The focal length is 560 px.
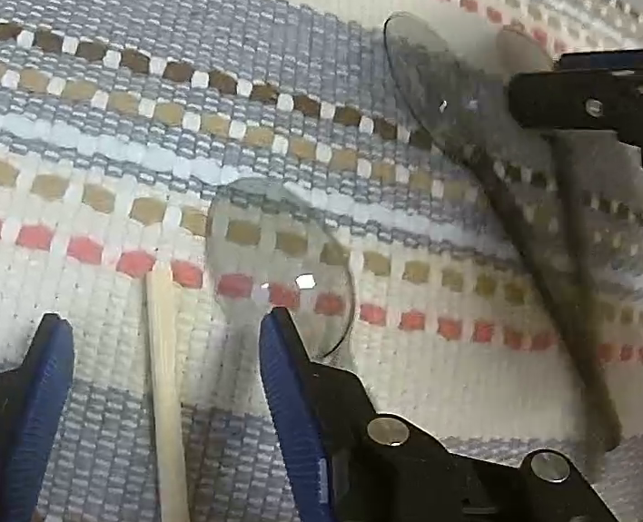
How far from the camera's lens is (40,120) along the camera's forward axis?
0.127 m

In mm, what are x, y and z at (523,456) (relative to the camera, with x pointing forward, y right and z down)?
(163, 67, 62)

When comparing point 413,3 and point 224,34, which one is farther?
point 413,3

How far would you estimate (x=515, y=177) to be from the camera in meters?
0.185

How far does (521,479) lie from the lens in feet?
0.254

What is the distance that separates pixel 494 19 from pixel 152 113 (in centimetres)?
14.5

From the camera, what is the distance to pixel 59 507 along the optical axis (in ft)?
0.363

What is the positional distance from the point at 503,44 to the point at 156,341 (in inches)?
6.67

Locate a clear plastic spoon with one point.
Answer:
[282, 268]

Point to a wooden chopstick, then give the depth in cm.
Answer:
(171,480), 11.9 cm

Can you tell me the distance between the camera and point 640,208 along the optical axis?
21.4cm

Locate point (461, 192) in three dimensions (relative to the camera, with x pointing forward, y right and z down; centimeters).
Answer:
(17.4, 4.5, -2.0)

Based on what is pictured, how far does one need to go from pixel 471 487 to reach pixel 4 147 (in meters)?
0.128

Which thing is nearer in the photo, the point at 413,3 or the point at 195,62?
the point at 195,62

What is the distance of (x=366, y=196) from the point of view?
0.159 metres

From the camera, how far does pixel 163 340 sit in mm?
127

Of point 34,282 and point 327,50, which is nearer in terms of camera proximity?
point 34,282

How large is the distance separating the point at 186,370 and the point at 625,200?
0.187 m

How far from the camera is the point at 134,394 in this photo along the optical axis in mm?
123
